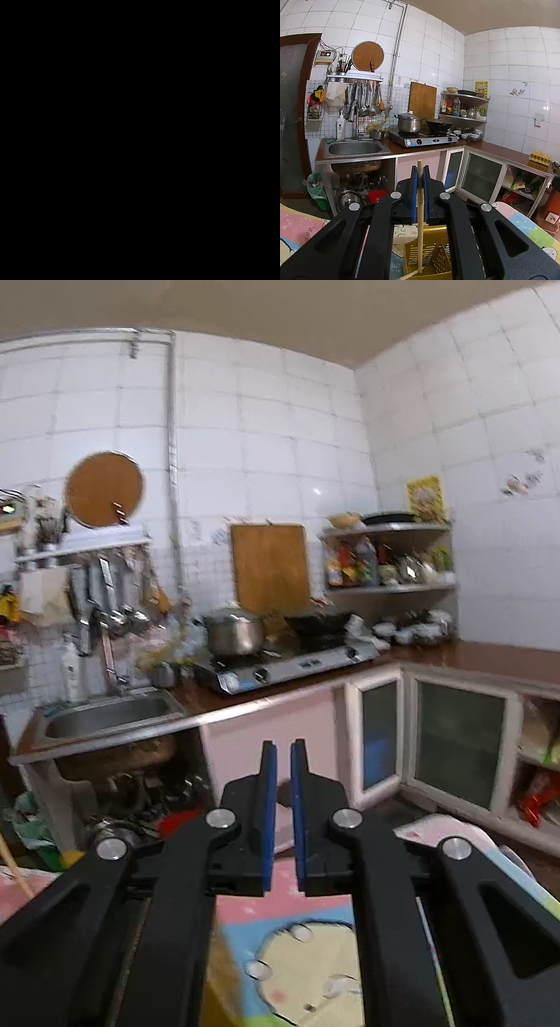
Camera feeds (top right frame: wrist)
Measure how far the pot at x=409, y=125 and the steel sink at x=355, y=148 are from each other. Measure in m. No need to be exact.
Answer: roughly 0.5 m
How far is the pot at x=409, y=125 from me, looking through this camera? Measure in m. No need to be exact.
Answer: roughly 1.2 m
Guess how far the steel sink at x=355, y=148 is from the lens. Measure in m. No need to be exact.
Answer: roughly 1.0 m
